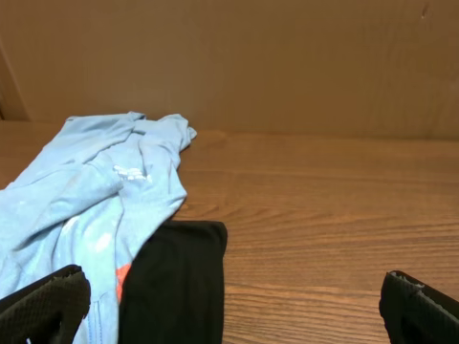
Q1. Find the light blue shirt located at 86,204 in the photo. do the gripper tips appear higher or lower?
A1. lower

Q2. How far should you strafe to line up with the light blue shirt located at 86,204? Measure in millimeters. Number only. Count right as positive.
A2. -157

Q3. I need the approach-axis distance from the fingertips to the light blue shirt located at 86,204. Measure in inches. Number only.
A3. 8

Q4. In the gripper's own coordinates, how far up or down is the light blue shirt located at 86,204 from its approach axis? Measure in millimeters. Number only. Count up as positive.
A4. -102

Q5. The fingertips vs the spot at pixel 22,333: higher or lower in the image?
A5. higher

